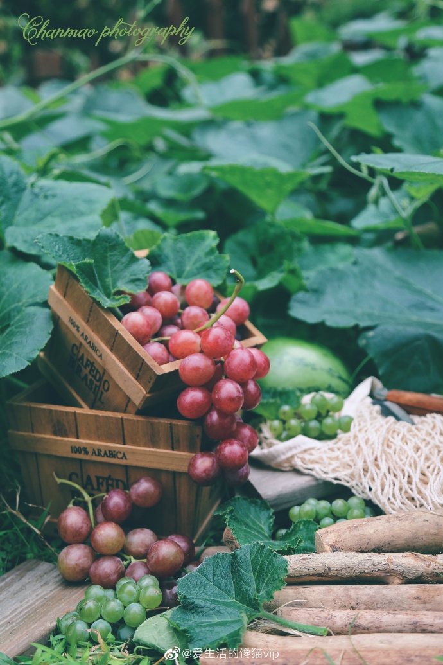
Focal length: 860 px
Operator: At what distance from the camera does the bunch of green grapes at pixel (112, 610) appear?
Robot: 61.1cm.
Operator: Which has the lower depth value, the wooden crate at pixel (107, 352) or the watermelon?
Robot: The wooden crate.
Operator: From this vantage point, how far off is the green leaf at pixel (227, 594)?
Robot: 59.0cm.
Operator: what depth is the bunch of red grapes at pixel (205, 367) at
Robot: 63.0cm.
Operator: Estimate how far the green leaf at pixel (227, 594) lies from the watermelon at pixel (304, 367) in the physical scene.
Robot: 27.2cm.
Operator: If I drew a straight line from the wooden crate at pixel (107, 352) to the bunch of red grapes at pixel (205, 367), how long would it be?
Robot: 8.2cm.
